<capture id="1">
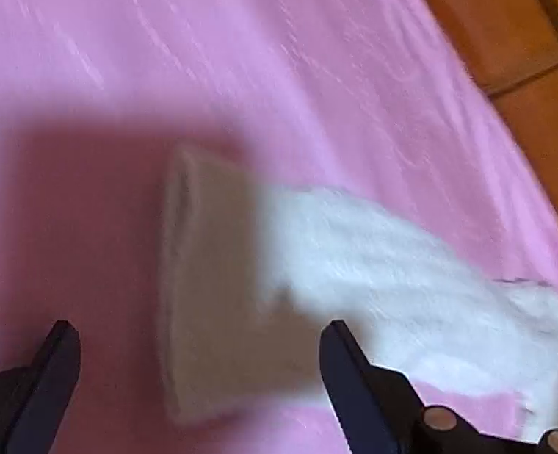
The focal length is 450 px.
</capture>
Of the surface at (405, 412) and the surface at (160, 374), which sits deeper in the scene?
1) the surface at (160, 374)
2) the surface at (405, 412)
1)
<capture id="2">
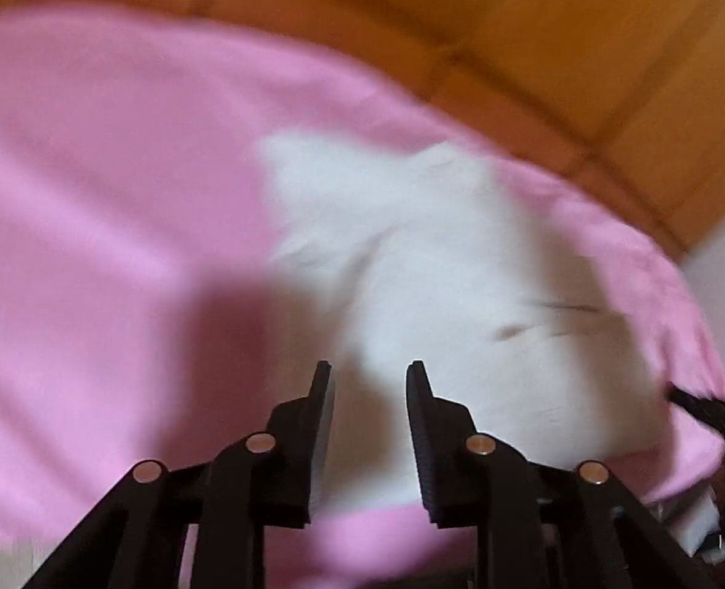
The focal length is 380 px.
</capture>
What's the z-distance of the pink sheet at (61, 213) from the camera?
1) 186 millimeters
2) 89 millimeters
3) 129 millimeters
1)
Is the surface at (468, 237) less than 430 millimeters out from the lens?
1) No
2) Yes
2)
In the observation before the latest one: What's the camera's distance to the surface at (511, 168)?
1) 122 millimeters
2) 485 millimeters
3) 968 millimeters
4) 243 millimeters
2)
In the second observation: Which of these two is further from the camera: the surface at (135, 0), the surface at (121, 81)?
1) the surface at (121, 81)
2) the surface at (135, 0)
2)
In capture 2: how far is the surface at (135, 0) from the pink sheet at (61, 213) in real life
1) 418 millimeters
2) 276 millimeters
1)
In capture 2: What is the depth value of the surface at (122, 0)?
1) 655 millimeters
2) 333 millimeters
2)
